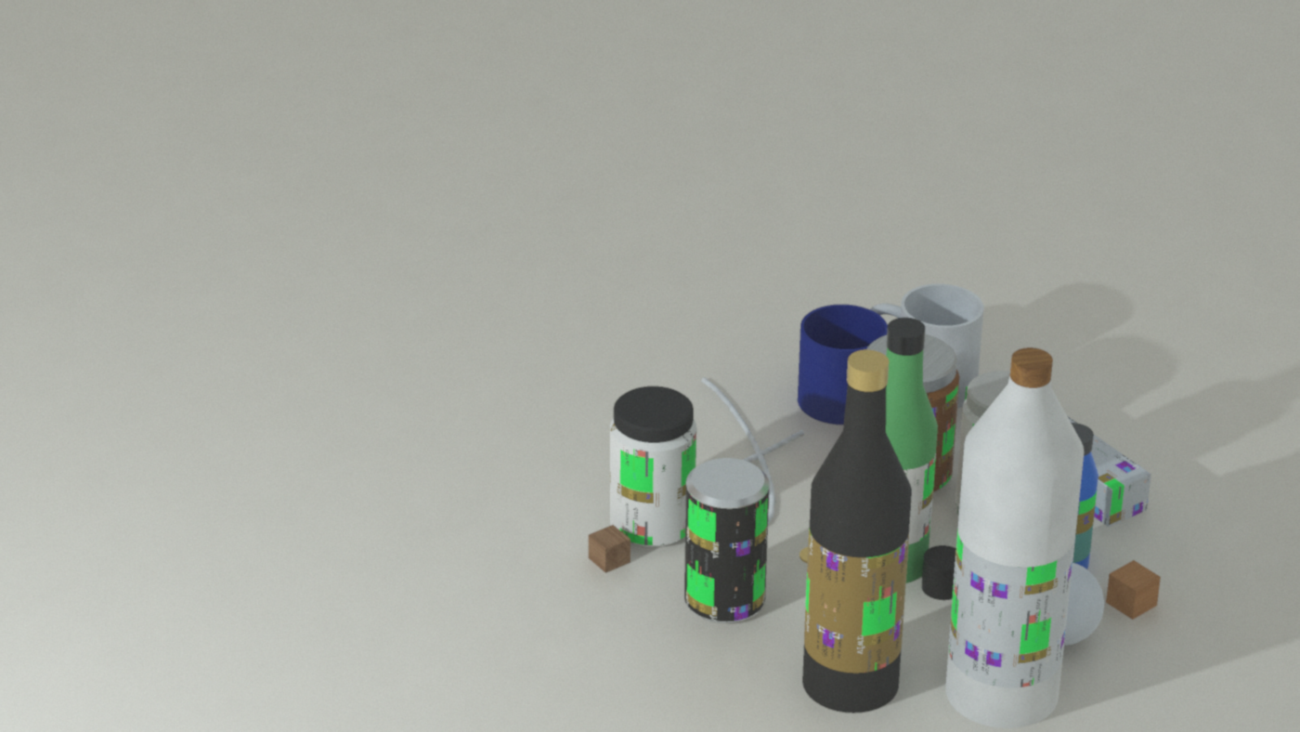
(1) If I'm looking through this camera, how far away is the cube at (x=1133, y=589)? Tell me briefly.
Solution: 2.45m or so.
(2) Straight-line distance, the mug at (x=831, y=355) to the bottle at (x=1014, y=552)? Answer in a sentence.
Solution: I'd say 0.44m.
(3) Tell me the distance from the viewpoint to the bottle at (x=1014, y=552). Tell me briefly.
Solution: Roughly 2.26m from the viewpoint.
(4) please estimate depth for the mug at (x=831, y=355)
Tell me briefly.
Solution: Close to 2.66m.
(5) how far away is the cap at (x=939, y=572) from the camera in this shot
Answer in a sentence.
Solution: I'd say 2.47m.
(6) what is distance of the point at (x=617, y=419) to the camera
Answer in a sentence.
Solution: Its depth is about 2.49m.
